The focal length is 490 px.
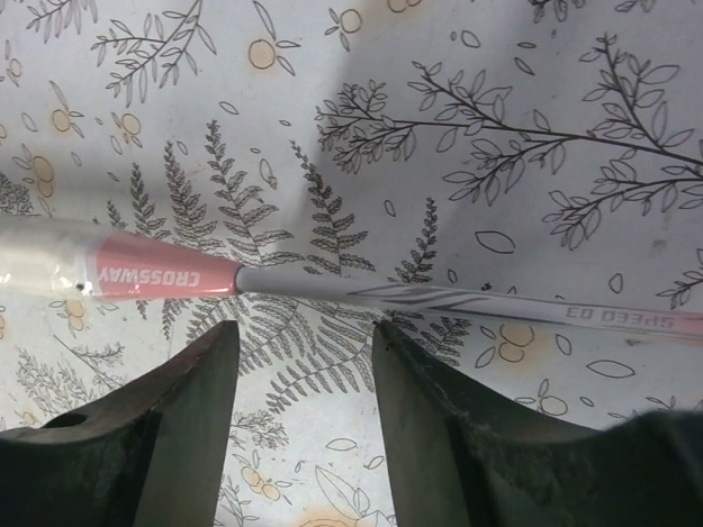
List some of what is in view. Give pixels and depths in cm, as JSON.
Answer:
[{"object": "racket", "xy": [162, 275], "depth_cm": 13.5}]

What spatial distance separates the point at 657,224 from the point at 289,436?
0.14 m

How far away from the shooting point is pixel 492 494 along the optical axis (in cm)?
5.6

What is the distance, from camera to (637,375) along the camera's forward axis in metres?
0.13

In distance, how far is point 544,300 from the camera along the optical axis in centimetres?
13.2

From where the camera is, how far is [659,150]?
114mm

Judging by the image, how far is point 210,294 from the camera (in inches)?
5.56

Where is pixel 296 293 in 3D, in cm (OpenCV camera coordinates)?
(-1.7, 0.9, 14.4)

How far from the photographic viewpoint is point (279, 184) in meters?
0.15

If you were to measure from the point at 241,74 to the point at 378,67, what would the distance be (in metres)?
0.04

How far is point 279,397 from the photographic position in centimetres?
17.7

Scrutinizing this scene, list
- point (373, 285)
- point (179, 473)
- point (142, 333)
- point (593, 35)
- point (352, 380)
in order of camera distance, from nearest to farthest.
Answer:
point (179, 473), point (593, 35), point (373, 285), point (352, 380), point (142, 333)

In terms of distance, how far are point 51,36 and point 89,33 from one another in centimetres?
1.8

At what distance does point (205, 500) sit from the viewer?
100 millimetres

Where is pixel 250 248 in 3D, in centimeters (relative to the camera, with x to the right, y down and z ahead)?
(-3.4, -0.5, 16.0)

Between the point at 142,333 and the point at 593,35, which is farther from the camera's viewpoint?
the point at 142,333

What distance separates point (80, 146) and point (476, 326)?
152 millimetres

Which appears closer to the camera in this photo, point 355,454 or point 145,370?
point 355,454
